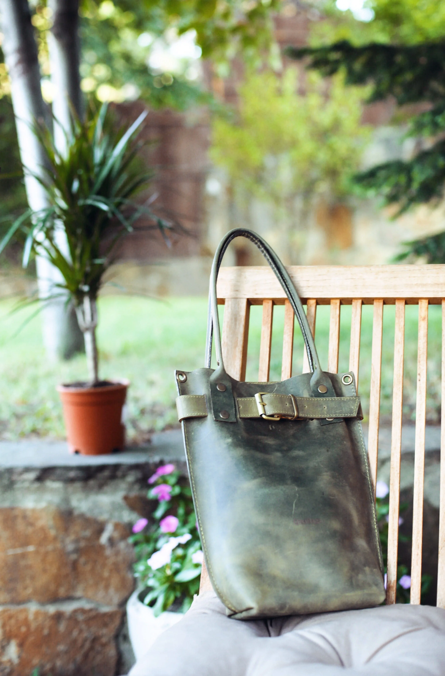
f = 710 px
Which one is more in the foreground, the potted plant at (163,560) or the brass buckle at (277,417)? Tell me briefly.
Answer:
Closer: the brass buckle
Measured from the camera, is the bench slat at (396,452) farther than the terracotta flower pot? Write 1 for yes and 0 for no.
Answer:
0
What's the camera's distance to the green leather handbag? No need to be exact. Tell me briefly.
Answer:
The green leather handbag sits about 1054 millimetres away.
